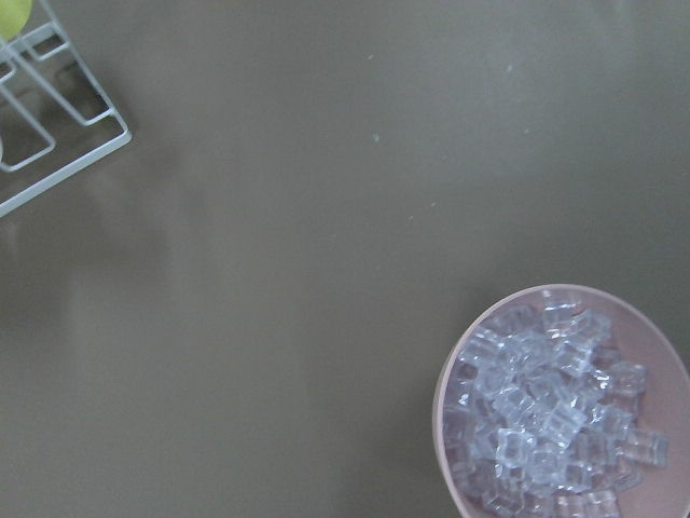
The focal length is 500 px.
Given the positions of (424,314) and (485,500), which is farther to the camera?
(424,314)

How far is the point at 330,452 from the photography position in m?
0.416

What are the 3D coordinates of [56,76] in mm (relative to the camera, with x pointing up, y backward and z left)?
(169, -453, 262)

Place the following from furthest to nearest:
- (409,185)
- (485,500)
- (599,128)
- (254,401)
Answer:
1. (599,128)
2. (409,185)
3. (254,401)
4. (485,500)

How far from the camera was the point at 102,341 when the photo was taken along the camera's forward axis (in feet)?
1.357

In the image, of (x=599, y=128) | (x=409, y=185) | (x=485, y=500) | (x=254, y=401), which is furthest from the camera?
(x=599, y=128)

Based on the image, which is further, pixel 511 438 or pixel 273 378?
pixel 273 378

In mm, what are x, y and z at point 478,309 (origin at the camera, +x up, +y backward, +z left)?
(-43, -459, -121)

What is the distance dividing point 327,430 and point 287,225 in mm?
181

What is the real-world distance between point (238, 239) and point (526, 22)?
15.19 inches

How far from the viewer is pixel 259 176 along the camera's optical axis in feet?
1.515

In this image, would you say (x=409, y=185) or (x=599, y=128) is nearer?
(x=409, y=185)

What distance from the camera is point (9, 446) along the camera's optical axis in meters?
0.388

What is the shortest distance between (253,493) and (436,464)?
0.500ft

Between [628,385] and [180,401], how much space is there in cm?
35.6

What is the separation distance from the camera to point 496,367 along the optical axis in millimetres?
374

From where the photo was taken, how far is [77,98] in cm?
45.3

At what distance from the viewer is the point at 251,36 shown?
49.3 centimetres

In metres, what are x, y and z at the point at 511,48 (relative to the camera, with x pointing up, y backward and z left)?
(0.226, -0.529, -0.175)

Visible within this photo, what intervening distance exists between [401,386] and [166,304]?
214mm

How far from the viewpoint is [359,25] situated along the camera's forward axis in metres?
0.511

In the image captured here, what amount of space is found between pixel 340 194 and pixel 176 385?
21.9 cm

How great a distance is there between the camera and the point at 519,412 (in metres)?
0.374
